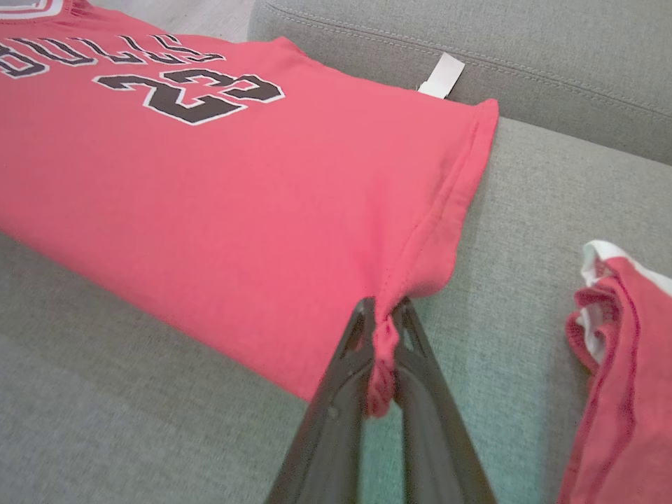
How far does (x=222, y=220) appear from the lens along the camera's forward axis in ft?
0.53

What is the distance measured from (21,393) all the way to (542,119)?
434mm

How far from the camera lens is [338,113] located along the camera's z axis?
225 millimetres

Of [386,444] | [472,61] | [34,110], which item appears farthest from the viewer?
[472,61]

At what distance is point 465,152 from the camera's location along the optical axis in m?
0.20

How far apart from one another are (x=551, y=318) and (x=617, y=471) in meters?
0.08

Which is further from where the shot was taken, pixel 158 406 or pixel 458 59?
pixel 458 59

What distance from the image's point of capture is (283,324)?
12.9 cm

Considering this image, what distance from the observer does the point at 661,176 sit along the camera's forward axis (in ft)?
0.72

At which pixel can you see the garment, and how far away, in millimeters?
[210,174], 181 millimeters

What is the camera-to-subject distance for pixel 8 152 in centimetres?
18.8

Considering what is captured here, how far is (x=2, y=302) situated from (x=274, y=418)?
0.470 ft

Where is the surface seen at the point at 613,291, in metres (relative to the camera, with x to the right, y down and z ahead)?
(0.099, 0.014, 0.110)

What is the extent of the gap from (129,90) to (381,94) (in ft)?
0.52

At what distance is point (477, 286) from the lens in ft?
0.54

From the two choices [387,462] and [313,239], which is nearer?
[387,462]

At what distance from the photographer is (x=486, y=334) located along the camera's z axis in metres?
0.15

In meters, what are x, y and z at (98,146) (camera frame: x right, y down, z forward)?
(-0.120, -0.053, 0.192)
